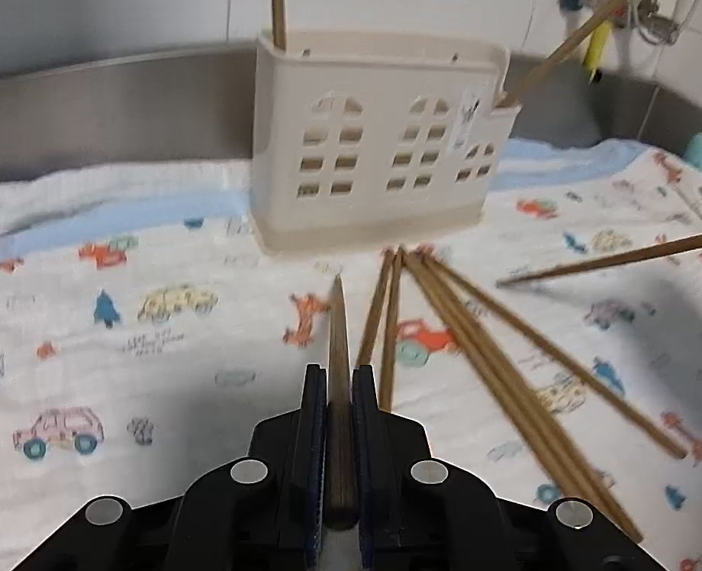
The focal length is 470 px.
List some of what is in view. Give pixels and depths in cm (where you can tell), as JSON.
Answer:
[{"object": "printed cloth", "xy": [31, 347], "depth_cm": 23.0}, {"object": "cream utensil holder", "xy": [375, 156], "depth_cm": 29.1}, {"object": "single chopstick", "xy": [338, 332]}]

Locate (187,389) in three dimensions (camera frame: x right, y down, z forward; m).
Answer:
(-0.086, 0.056, 0.235)

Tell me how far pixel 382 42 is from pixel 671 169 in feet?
1.52

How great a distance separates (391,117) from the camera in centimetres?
27.3

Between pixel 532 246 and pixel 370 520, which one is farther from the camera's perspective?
pixel 532 246

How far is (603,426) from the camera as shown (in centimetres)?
25.0

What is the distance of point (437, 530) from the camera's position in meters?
0.07

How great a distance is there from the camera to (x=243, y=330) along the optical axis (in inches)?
10.63

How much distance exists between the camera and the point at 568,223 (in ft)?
1.36

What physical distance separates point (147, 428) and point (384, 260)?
19.5 cm

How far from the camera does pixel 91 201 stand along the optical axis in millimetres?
316

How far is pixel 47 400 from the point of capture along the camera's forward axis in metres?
0.21

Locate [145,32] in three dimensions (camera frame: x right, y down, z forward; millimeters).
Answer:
(-160, -195, 302)

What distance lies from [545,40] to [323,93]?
0.38m

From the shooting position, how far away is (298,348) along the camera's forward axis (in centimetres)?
26.8

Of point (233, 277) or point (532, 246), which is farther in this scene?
point (532, 246)

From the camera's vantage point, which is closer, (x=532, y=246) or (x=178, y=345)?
(x=178, y=345)

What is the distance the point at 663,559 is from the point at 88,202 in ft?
1.48
